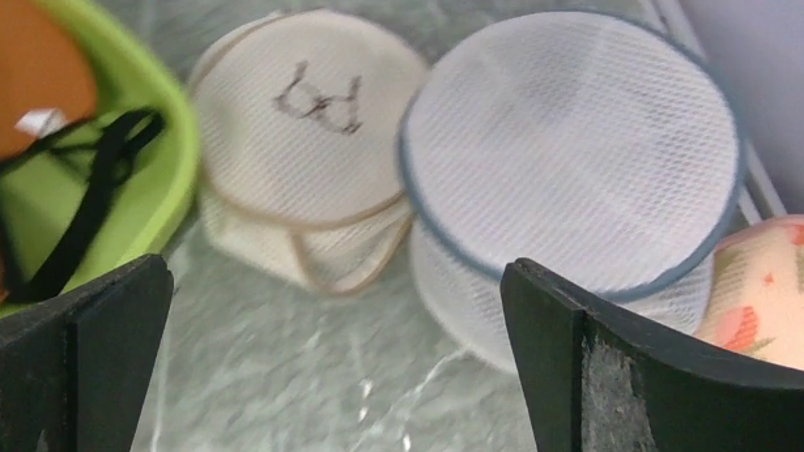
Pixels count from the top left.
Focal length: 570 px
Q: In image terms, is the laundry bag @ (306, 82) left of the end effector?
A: Yes
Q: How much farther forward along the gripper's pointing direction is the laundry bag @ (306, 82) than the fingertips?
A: 0.215 meters forward.
